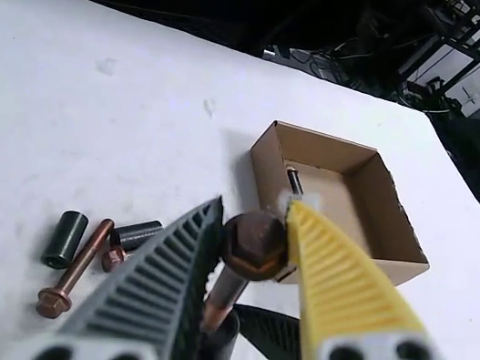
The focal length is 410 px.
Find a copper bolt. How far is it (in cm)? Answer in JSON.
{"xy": [254, 243], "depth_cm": 11.3}
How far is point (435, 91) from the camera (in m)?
2.816
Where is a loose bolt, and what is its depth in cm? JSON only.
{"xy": [78, 267], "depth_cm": 26.0}
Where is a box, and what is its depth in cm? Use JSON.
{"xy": [321, 138], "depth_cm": 43.3}
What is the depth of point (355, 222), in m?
0.451
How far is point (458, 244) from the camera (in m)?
0.539
